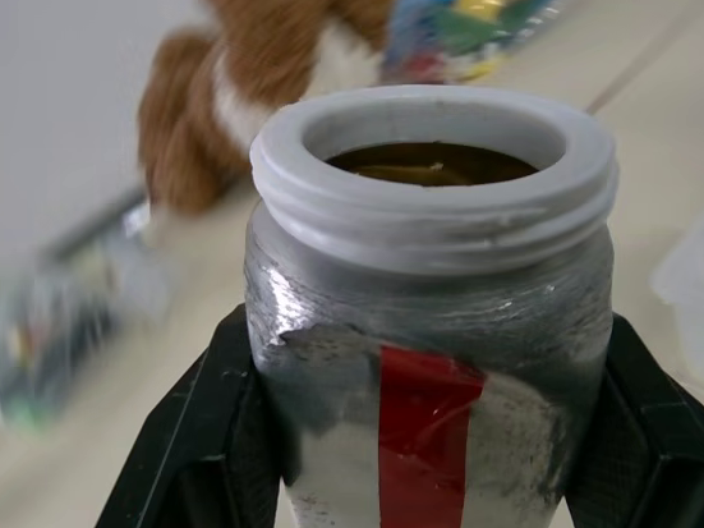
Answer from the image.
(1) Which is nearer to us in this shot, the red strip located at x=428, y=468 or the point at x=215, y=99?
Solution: The red strip located at x=428, y=468 is closer.
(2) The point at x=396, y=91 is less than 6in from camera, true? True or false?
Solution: True
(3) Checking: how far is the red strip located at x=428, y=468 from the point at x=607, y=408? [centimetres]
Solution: Best guess: 2.5cm.
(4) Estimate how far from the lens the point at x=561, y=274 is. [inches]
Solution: Approximately 2.2in.
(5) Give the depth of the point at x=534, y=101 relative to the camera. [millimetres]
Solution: 67mm, roughly.
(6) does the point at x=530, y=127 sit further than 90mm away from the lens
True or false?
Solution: False
